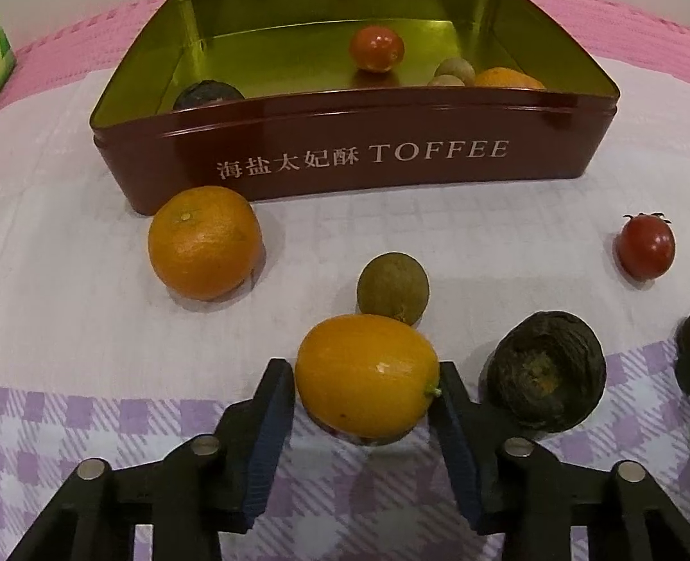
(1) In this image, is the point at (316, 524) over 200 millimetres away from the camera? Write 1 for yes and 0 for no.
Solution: 0
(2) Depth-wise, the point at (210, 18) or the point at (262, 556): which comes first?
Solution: The point at (262, 556).
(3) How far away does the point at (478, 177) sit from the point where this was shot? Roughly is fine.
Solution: 163 millimetres.
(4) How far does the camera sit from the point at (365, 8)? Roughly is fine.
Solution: 237 millimetres.
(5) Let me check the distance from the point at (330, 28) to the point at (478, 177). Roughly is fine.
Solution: 172 millimetres.
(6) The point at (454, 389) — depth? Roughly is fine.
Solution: 98 millimetres.
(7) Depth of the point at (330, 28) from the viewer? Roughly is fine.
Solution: 243 millimetres.
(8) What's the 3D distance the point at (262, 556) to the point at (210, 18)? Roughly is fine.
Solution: 306 millimetres.
